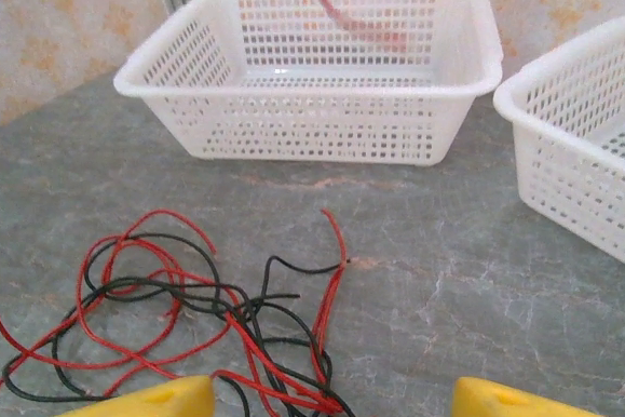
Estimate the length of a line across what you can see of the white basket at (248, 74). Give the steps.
True size ~ 34.2 cm
Opposite edges: (118, 74), (501, 74)
Size in pixels = 501 - 118 = 383 px
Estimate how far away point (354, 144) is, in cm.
40.5
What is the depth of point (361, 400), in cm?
27.7
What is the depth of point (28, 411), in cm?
28.9
